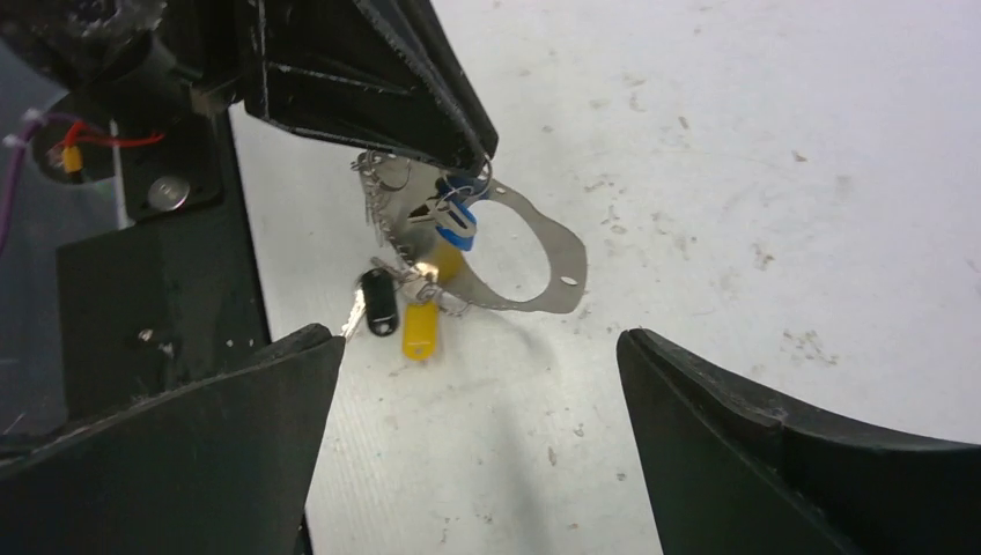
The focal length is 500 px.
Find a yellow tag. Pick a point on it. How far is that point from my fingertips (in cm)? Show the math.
Where the fingertips would meet: at (476, 338), depth ~ 14.9 cm
Yellow tag: at (420, 312), depth ~ 34.6 cm
Ahead = object depth - fingertip depth = 34.6 - 14.9 = 19.7 cm
Right of the fingertips ~ -4.3 cm
Down from the fingertips ~ 0.7 cm
Total distance = sqrt(ahead**2 + right**2 + down**2) = sqrt(19.7**2 + (-4.3)**2 + 0.7**2) = 20.2 cm
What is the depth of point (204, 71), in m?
0.161
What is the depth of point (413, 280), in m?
0.355
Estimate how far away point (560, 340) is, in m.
0.343
